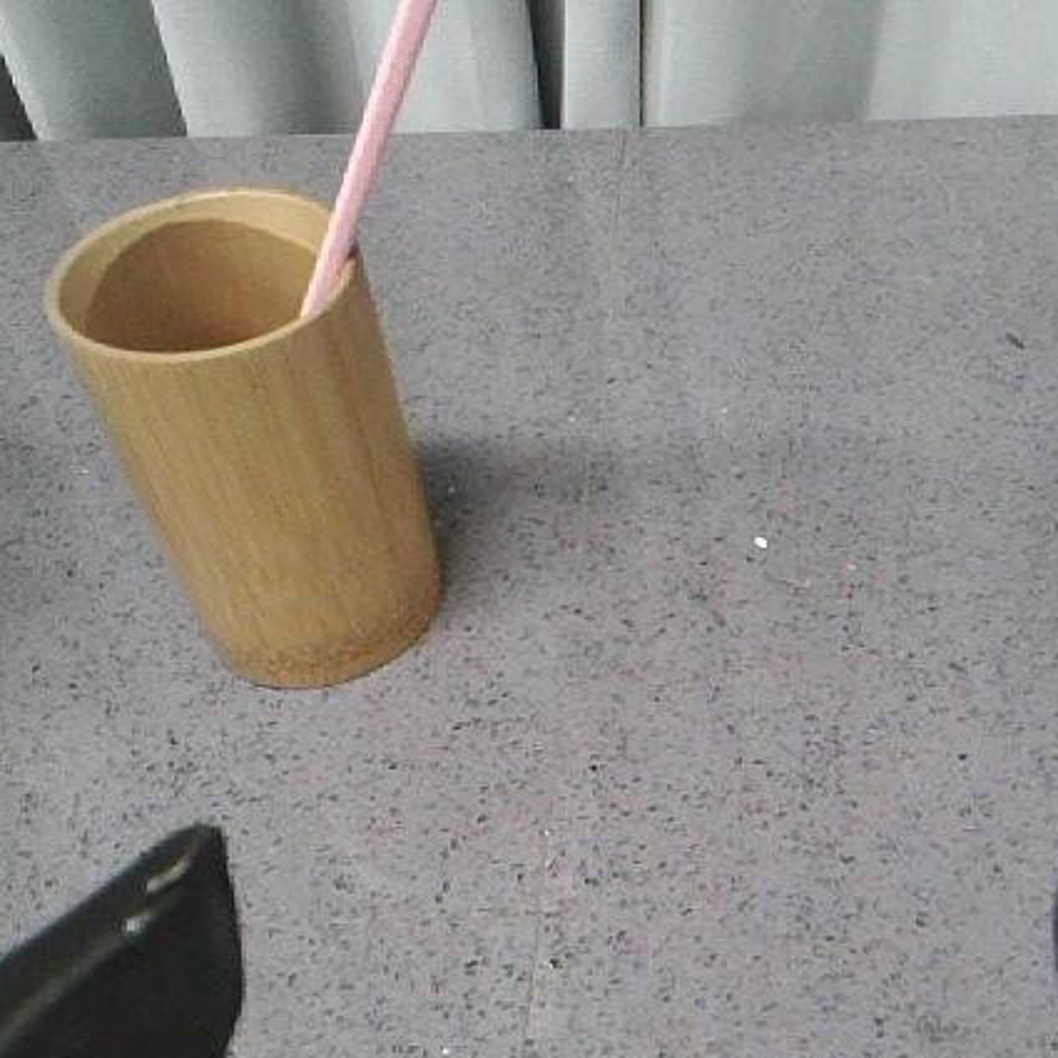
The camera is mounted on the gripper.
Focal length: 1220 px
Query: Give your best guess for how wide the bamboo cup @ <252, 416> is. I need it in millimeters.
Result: 74
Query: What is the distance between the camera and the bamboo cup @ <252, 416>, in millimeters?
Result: 305
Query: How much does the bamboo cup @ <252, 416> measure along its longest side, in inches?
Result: 5.8
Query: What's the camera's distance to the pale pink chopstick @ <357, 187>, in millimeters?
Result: 303
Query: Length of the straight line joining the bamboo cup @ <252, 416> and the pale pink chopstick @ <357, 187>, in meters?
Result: 0.062
